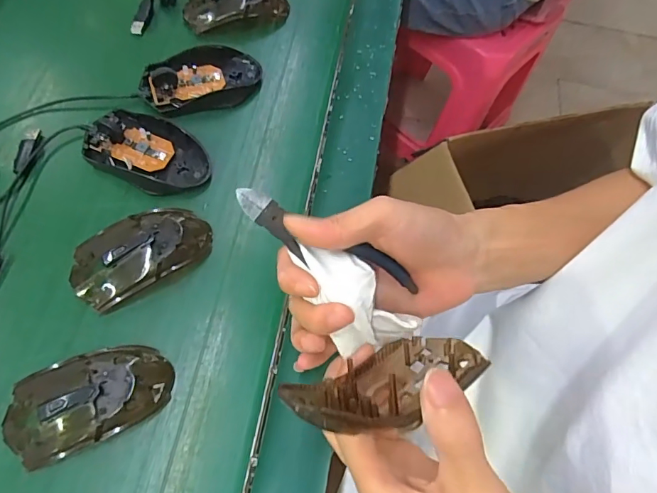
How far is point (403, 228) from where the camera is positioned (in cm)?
26.4

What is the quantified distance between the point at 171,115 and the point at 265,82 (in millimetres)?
100

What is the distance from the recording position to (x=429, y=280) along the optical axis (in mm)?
291

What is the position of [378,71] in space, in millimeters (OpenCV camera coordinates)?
(50, -181, 460)

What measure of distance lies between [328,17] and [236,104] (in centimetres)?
16.3

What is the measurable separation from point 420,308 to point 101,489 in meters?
0.242

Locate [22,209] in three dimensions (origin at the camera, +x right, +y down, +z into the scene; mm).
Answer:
(-261, -32, 356)

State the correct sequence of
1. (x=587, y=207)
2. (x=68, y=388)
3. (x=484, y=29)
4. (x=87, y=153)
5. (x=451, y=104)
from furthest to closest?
1. (x=451, y=104)
2. (x=484, y=29)
3. (x=87, y=153)
4. (x=587, y=207)
5. (x=68, y=388)

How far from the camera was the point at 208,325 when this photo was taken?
1.102ft

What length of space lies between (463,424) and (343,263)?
0.109 m

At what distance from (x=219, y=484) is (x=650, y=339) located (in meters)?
0.281

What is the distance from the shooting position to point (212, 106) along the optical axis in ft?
1.346

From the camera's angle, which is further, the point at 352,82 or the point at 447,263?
the point at 352,82

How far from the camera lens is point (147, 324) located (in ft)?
1.084

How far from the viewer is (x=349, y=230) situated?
253 millimetres

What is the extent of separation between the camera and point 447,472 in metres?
0.199

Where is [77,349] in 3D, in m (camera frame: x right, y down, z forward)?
(-0.186, 0.076, 0.315)

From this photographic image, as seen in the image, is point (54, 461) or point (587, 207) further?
point (587, 207)

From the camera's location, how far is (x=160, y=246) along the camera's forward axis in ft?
1.079

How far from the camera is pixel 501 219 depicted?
0.310 meters

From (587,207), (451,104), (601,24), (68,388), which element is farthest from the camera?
(601,24)

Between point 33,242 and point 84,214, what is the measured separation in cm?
4.6

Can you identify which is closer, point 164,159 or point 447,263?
point 447,263
